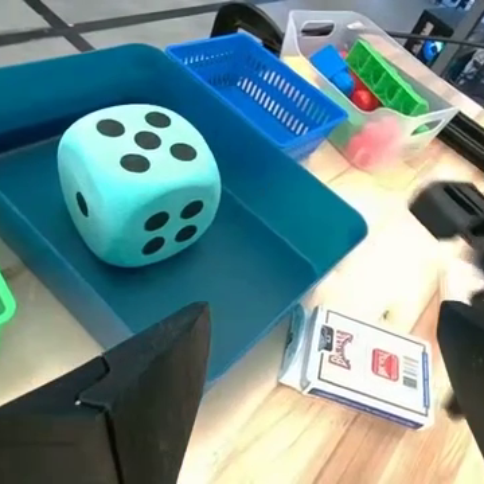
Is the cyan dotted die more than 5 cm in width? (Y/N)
Y.

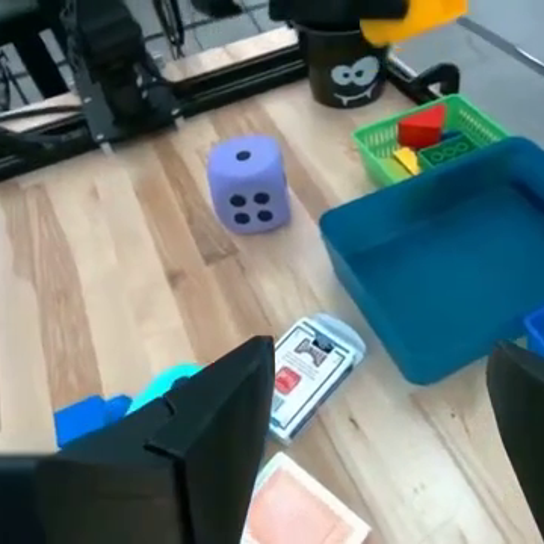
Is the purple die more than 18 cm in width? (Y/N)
N.

